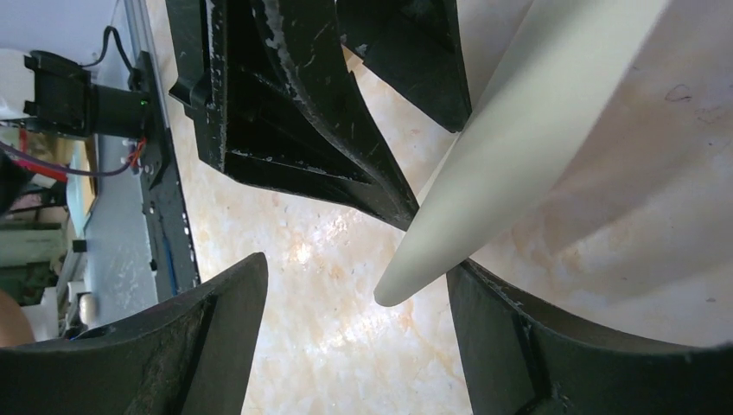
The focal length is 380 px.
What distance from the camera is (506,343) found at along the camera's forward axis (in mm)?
89

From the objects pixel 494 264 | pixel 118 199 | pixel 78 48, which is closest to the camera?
pixel 494 264

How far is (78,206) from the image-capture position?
0.83m

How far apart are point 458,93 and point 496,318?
0.329 ft

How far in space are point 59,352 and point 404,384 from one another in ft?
0.60

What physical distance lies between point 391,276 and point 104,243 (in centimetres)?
74.8

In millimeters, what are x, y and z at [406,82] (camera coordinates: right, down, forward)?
(18, -57, 167)

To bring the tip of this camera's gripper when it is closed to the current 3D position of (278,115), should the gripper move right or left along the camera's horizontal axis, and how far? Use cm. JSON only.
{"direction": "left", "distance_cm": 2.4}

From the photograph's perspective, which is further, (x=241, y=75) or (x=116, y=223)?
(x=116, y=223)

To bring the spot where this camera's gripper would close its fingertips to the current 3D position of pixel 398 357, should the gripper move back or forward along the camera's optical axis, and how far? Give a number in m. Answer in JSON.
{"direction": "forward", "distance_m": 0.059}

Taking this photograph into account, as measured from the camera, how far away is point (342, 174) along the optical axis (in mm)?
129

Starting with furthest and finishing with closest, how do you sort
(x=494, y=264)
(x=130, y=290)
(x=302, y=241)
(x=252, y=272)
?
(x=130, y=290) → (x=302, y=241) → (x=494, y=264) → (x=252, y=272)

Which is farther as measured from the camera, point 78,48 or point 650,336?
point 78,48

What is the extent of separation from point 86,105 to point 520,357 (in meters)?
0.54

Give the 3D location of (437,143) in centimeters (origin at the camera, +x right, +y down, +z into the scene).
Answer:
(3.6, -3.4, 19.1)

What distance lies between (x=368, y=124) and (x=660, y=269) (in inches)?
4.40

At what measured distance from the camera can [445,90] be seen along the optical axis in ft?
0.53

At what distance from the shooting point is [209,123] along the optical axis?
107mm

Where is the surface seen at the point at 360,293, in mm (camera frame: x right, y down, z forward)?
(-4, 51, 229)

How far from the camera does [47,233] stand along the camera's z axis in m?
5.25

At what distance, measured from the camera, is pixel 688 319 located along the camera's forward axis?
122 millimetres

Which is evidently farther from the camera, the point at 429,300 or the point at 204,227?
the point at 204,227

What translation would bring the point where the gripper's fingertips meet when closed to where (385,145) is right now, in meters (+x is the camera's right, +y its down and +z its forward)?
(0.010, -0.040, -0.032)

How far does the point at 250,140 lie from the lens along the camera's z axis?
0.12m

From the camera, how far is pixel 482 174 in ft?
0.35

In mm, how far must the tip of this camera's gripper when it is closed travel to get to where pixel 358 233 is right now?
82

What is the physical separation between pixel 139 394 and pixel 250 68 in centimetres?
6.9
